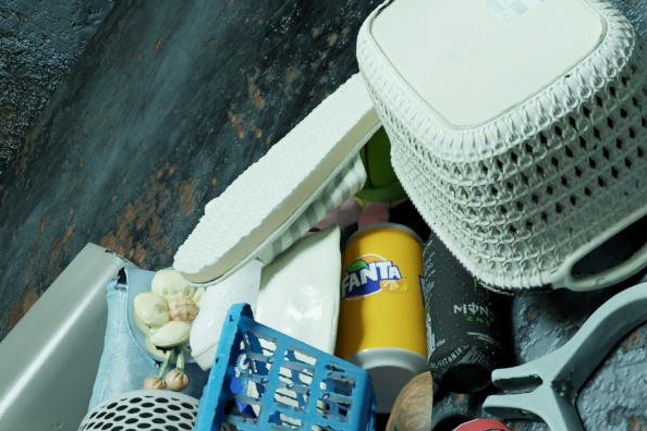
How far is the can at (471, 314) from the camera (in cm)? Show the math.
Opposite edges: (438, 238), (442, 388)
Real size parallel to the image plane ≈ 10.9 cm
Size in pixels = √((442 − 438)² + (388 − 238)²) = 150 px
Focal length ≈ 1000 px
Distance from the camera = focal length × real size ÷ size in pixels = 1000 × 10.9 ÷ 150 = 72.7 cm
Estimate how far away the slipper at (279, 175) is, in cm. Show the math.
Opposite edges: (188, 281), (377, 112)
Real size parallel to the image plane ≈ 20.4 cm
Size in pixels = √((377 − 188)² + (281 − 112)²) = 254 px
Distance from the camera = focal length × real size ÷ size in pixels = 1000 × 20.4 ÷ 254 = 80.3 cm
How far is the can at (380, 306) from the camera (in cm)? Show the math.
Opposite edges: (381, 223), (380, 413)
Real size parallel to the image plane ≈ 14.8 cm
Size in pixels = √((381 − 380)² + (413 − 223)²) = 190 px
Distance from the camera = focal length × real size ÷ size in pixels = 1000 × 14.8 ÷ 190 = 77.9 cm
